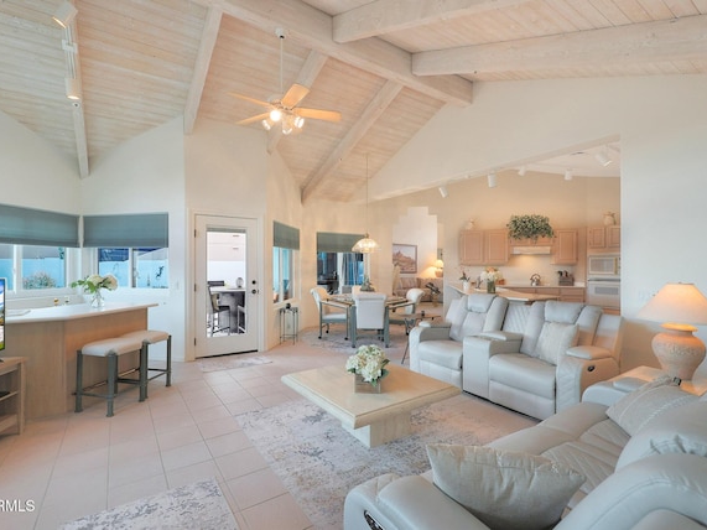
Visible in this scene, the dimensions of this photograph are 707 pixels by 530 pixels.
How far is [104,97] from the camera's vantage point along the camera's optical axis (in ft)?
14.1

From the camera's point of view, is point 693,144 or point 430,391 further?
point 693,144

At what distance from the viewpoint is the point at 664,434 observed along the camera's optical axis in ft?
3.43

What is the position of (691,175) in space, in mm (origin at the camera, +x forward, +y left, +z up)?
(3346, -3062, 816)

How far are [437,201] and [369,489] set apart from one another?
8.52 metres

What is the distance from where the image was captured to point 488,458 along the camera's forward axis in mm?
1187

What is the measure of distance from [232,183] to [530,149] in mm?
4119

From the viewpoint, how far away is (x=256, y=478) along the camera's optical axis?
2.31 metres

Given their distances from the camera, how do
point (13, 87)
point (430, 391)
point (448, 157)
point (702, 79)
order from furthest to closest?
point (448, 157), point (13, 87), point (702, 79), point (430, 391)

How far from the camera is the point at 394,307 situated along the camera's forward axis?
20.7 feet

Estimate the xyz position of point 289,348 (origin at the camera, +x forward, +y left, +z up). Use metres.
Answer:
(5.79, 1.06, -1.36)

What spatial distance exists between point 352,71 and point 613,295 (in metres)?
6.44

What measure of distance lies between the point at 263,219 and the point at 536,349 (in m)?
4.08

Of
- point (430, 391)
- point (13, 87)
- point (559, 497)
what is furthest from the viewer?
point (13, 87)

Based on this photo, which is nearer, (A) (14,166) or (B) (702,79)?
(B) (702,79)

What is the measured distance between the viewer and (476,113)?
17.3 ft

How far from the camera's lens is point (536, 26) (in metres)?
3.23

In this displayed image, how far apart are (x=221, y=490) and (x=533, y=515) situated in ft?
5.97

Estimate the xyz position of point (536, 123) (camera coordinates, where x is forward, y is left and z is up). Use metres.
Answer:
(4.51, -2.27, 1.76)

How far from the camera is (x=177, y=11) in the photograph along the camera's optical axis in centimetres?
343

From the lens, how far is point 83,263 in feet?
17.1

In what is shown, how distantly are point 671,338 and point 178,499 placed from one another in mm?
3448
